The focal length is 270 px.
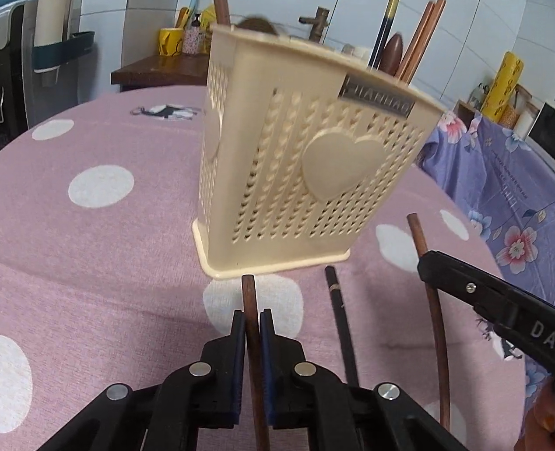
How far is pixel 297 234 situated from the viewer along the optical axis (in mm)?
183

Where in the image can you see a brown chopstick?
(252, 306)

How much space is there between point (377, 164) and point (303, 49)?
0.288ft

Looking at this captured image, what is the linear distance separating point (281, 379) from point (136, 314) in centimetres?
11.6

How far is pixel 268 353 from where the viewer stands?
83mm

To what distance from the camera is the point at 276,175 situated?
133 millimetres

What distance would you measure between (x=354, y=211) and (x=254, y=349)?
4.68 inches

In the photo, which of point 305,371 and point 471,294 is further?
point 471,294

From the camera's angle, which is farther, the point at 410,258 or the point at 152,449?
the point at 410,258

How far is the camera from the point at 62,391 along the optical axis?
0.092 metres

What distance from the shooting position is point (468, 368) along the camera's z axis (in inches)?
7.13

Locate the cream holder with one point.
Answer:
[296, 166]

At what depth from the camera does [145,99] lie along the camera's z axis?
1.286ft

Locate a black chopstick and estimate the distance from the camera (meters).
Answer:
[340, 319], 0.185 meters

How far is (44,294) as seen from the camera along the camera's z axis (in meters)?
0.127

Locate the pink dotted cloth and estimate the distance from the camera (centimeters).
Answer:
[55, 262], 14.7 centimeters

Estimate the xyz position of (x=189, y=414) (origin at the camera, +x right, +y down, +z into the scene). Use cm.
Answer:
(-2.2, 5.0, 5.5)

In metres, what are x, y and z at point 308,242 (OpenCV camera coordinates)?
(0.022, 0.012, 0.194)

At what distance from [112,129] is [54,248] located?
21.0 centimetres

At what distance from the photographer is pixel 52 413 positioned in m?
0.079

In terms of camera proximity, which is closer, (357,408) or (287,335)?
(357,408)
